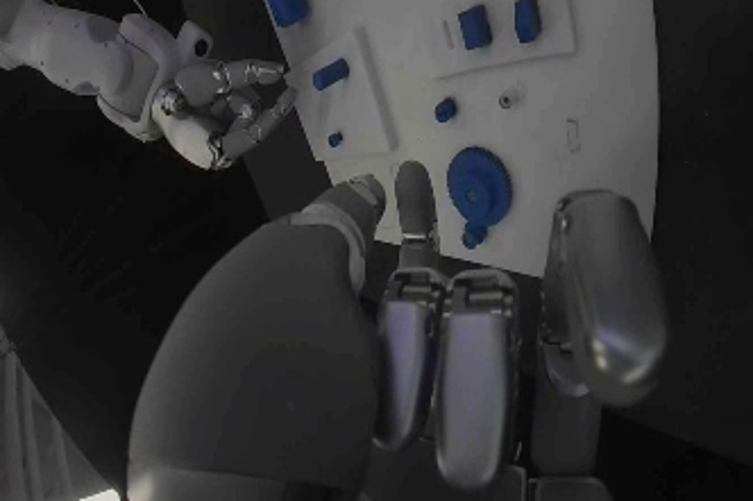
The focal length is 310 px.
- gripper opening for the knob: 53 millimeters
